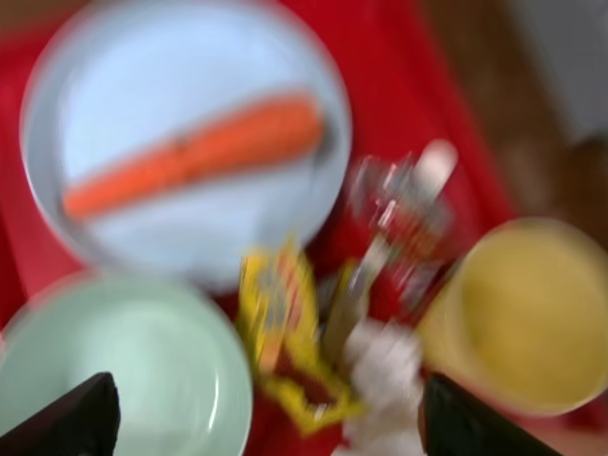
in this photo, which way does the yellow cup have to slide to end up at the light blue bowl at (131, 326): right or left?
Answer: left
If the gripper were moved 6cm forward, would its fingertips pass beyond the yellow cup? Answer yes or no.
Answer: no
